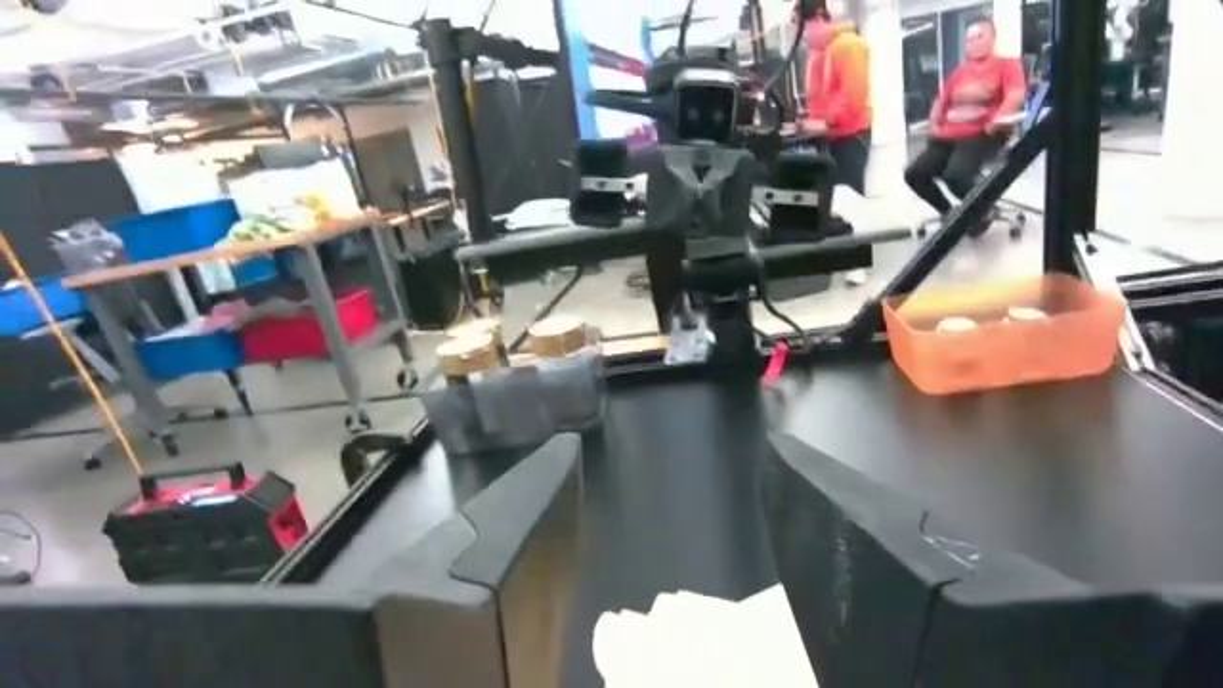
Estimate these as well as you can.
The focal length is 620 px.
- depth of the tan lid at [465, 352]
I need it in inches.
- About 25.3 inches
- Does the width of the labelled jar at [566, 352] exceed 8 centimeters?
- No
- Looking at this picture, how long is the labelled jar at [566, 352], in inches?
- About 4.9 inches
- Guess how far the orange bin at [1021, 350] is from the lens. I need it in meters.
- About 0.566 meters
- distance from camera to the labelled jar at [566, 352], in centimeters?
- About 63.3 centimeters
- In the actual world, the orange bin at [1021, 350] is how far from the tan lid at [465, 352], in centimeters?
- About 53.5 centimeters
